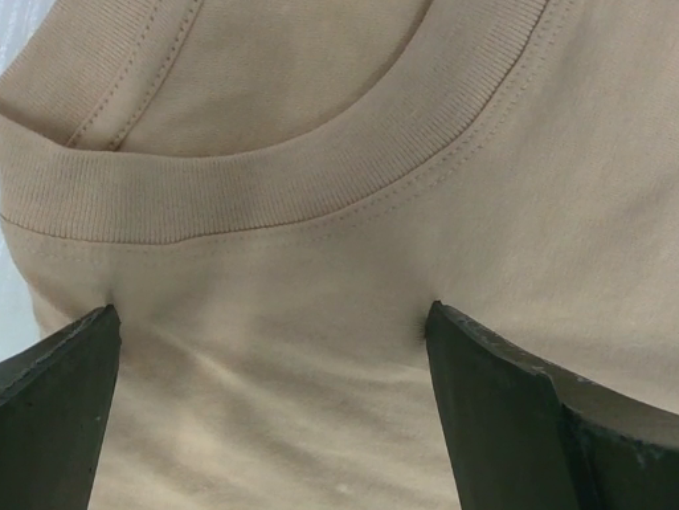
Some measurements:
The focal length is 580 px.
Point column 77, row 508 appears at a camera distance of 11.3 centimeters.
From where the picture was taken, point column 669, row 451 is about 6.5 centimeters away.
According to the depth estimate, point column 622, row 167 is 14.7 centimeters from the camera.
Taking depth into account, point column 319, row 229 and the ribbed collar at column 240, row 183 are 2.3 centimeters apart.
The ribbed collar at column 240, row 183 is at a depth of 13.9 centimeters.
